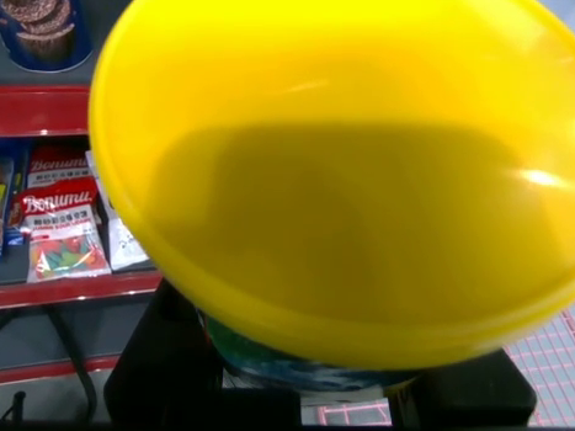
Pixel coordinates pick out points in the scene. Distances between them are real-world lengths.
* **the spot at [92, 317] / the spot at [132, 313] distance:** 0.096 metres
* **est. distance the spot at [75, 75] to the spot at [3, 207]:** 0.449 metres
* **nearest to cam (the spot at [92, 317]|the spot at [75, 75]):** the spot at [75, 75]
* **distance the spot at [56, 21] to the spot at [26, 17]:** 0.020 metres
